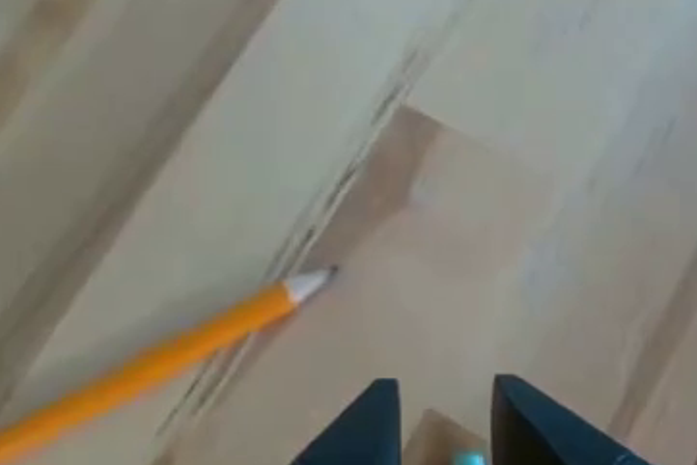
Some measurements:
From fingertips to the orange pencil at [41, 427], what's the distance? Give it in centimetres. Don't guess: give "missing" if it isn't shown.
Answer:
The distance separating the orange pencil at [41, 427] from the fingertips is 9.5 cm.
